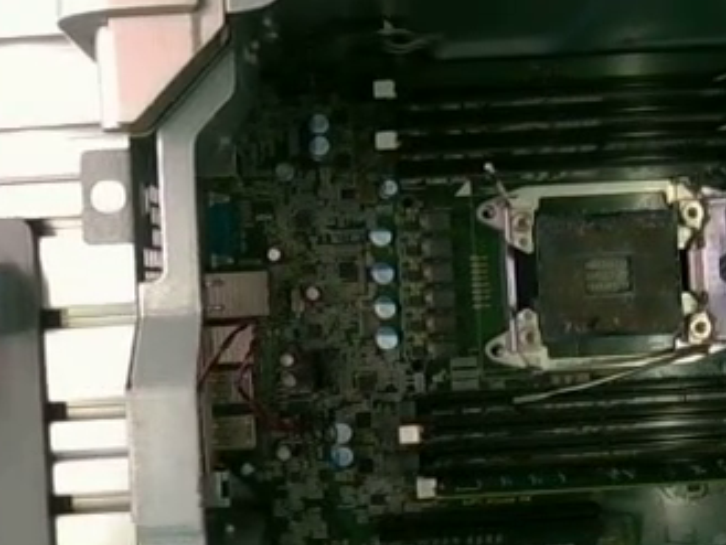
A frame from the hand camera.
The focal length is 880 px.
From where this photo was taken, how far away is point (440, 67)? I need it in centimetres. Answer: The camera is 35.9 cm from point (440, 67).
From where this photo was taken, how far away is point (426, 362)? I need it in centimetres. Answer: The camera is 35.9 cm from point (426, 362).
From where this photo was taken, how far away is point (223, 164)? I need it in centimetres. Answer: The camera is 32.8 cm from point (223, 164).
